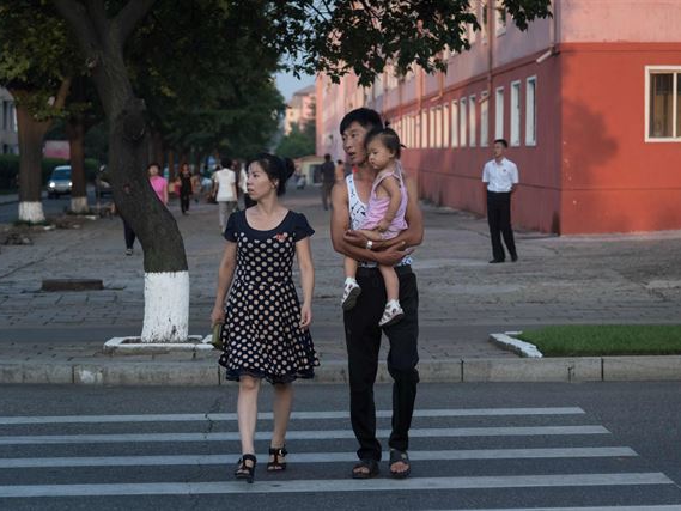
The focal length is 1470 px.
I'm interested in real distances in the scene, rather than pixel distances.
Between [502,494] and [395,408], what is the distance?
33.3 inches

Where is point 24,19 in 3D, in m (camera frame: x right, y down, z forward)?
(-3.86, -2.88, 18.02)

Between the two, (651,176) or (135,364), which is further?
(651,176)

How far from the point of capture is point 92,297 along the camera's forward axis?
60.4 feet

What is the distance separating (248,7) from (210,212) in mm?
37217

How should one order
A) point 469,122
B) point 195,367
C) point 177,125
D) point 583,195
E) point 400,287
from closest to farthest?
point 400,287, point 195,367, point 583,195, point 469,122, point 177,125

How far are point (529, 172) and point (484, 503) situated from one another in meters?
26.1

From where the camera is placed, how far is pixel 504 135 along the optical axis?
37.5m

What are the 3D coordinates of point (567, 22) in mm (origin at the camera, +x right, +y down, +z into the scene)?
(4462, -4579, 28838)

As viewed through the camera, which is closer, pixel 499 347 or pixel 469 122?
pixel 499 347

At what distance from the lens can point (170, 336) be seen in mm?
12685

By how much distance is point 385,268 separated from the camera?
7572 millimetres

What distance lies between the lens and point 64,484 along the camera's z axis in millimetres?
7520

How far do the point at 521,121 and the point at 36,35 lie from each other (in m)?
14.0

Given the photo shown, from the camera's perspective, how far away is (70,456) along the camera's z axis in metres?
8.33

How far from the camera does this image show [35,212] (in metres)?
40.3

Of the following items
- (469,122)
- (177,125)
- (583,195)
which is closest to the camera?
(583,195)

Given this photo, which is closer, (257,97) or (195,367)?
(195,367)

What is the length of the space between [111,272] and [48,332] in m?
8.34

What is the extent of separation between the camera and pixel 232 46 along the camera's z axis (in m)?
16.7

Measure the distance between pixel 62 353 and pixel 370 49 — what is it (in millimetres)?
5553

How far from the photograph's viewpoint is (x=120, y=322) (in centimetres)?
1561

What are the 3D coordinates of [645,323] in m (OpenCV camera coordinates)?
(3.00, 0.67, 14.44)
